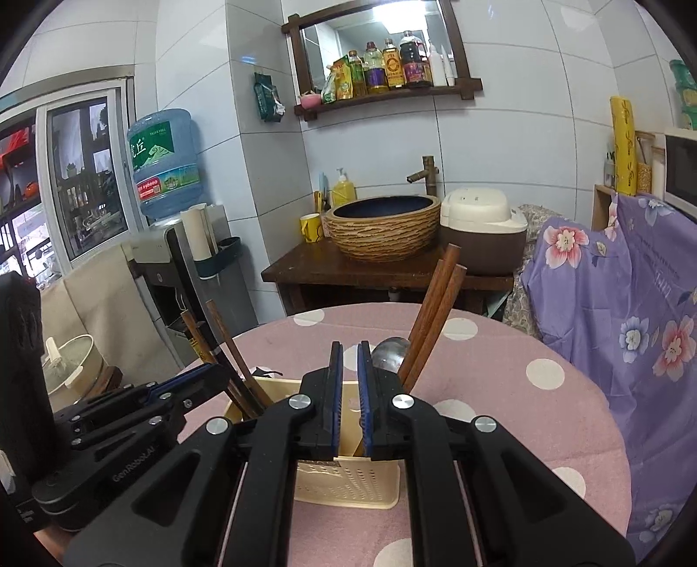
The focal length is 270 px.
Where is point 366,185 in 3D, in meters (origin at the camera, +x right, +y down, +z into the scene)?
(0.074, -0.411, 1.094)

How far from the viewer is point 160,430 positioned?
0.257 ft

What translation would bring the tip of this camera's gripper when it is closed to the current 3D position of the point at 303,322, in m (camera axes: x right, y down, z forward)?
(-0.101, 0.052, 0.446)

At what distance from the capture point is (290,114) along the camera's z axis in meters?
0.981

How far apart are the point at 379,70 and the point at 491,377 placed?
40.24 inches

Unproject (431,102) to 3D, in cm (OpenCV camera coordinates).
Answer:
(31.9, -69.2, 83.2)

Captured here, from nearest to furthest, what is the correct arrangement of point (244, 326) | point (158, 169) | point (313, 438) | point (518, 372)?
point (313, 438)
point (518, 372)
point (158, 169)
point (244, 326)

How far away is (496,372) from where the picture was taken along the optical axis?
35.5 centimetres

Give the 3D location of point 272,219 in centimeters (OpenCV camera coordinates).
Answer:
(-28.5, -23.0, 94.4)

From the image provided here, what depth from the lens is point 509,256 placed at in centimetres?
57.1

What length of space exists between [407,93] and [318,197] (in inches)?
22.89

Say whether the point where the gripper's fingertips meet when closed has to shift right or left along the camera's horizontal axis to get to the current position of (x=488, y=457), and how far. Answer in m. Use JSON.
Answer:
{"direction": "right", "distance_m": 0.036}

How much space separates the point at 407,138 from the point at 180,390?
42.69 inches

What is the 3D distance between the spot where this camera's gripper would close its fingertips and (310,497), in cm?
22.8

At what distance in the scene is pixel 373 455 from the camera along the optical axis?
0.066 metres

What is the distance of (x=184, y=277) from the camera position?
767 mm

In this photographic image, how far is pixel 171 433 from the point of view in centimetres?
8.4

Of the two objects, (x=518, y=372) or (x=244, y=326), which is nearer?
(x=518, y=372)

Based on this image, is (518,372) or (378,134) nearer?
(518,372)

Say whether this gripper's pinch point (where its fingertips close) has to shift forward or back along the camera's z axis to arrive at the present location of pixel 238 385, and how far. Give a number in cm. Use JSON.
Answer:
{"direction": "forward", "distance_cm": 4.7}

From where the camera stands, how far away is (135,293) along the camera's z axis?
84.3 centimetres

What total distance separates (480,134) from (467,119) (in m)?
0.077

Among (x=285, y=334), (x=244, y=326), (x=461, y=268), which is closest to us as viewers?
(x=461, y=268)

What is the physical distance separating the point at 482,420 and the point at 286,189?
42.14 inches

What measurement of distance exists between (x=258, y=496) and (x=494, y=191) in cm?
81.8

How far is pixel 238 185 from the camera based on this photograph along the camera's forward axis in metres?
0.842

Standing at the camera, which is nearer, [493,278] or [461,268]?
[461,268]
